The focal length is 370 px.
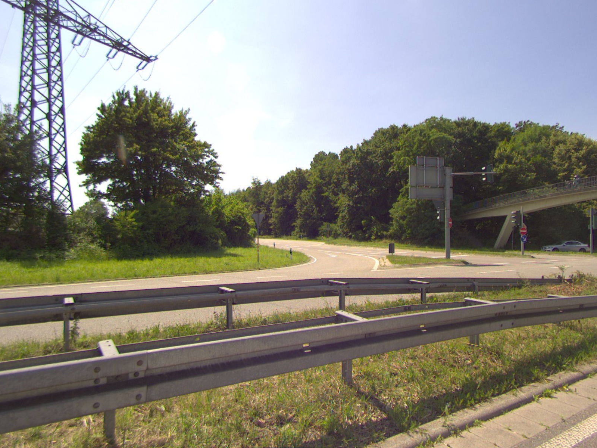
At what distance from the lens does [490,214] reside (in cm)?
5506

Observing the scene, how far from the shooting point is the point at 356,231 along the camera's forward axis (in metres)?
68.3

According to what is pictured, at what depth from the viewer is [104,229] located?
2101 centimetres

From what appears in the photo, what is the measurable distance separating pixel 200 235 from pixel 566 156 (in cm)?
5328

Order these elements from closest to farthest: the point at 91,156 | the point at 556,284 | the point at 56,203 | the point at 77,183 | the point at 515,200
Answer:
the point at 556,284 → the point at 56,203 → the point at 91,156 → the point at 77,183 → the point at 515,200

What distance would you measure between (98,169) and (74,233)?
26.5ft

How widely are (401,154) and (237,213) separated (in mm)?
29582

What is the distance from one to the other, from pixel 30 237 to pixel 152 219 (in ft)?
20.7

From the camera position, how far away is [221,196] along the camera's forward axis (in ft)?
125

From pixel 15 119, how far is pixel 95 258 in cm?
1015

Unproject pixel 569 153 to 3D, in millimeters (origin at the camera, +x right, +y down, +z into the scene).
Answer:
(37389, -9335, 52187)

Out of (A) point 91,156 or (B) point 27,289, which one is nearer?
(B) point 27,289

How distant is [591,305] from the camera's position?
5.46 metres

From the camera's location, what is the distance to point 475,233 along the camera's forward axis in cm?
5493

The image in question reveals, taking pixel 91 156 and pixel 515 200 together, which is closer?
pixel 91 156

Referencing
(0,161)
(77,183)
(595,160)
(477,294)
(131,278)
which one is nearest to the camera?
(477,294)

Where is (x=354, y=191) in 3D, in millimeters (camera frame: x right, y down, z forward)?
(10669, -5994, 70786)

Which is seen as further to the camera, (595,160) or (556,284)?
(595,160)

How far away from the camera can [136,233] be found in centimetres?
2105

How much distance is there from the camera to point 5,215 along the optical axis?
2068cm

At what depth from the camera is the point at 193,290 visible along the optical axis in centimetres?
1010

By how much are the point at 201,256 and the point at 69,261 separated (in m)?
6.63

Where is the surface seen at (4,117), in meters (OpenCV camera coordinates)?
(-16.18, -5.63, 19.69)
